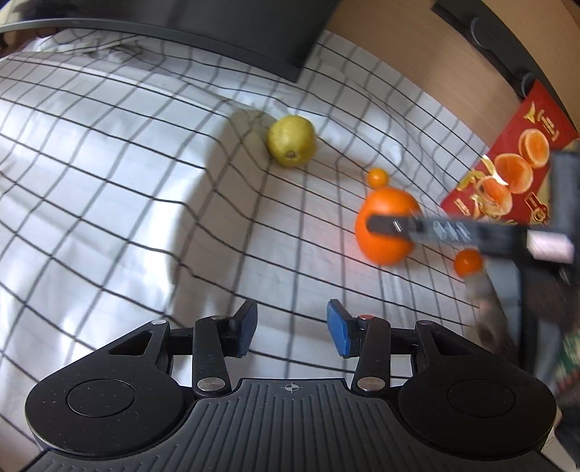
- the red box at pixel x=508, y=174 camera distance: 0.379 m
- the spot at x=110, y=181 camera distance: 0.180 m
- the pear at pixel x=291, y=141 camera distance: 0.286 m
